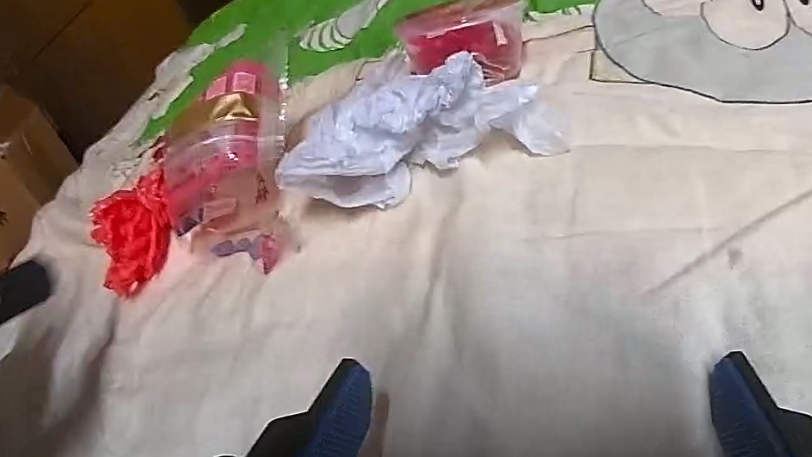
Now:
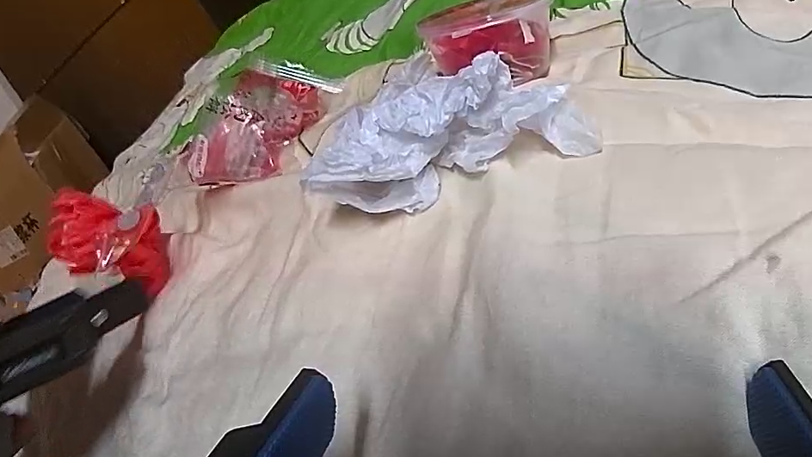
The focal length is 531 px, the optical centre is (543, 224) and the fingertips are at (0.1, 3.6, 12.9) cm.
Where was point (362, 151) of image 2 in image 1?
[337, 147]
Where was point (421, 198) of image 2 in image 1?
[393, 193]
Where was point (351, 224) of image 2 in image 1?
[323, 217]
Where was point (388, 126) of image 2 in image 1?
[362, 123]
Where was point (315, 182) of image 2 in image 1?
[289, 175]
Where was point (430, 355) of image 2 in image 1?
[401, 345]
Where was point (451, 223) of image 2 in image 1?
[421, 218]
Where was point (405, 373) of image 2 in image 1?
[377, 362]
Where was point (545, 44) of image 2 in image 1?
[517, 46]
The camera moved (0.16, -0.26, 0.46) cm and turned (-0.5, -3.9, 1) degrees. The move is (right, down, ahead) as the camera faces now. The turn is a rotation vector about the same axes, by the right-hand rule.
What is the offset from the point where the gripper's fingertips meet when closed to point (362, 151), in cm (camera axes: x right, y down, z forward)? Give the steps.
In image 1: (337, 147)
Lens distortion: too large to triangulate
Depth ≈ 16.7 cm
Right of the camera ≈ -6.0 cm
Down from the camera ≈ -2.4 cm
Offset = (right, down, depth) − fingertips = (-6.0, -2.4, 16.7) − (0.1, 3.6, 12.9) = (-6.1, -6.0, 3.8) cm
Between the fingers? no
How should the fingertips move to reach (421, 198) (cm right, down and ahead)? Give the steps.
In image 1: (393, 193)
Lens distortion: too large to triangulate
Depth ≈ 18.0 cm
Right of the camera = (x − centre x) × depth ÷ focal length = (421 − 543) × 18.0 ÷ 531 = -4.1 cm
Down from the camera = (y − centre y) × depth ÷ focal length = (198 − 224) × 18.0 ÷ 531 = -0.9 cm
Offset = (right, down, depth) − fingertips = (-4.1, -0.9, 18.0) − (0.1, 3.6, 12.9) = (-4.2, -4.5, 5.1) cm
Between the fingers? no
